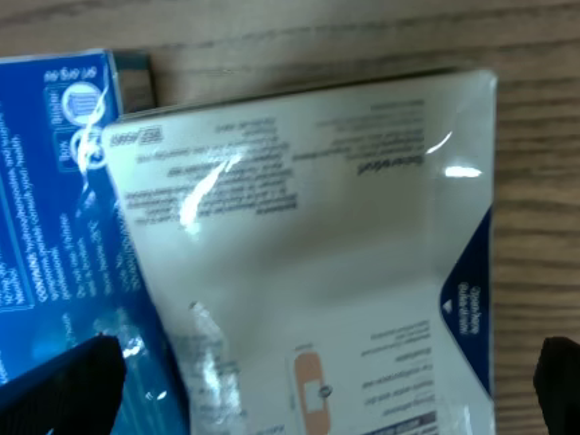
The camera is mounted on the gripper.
Report the distance the blue box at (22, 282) lies ahead of the fingertips along the gripper's heading. Report lengths in cm.
Answer: 1.3 cm
Is the tool tip left of the blue box?
Answer: no
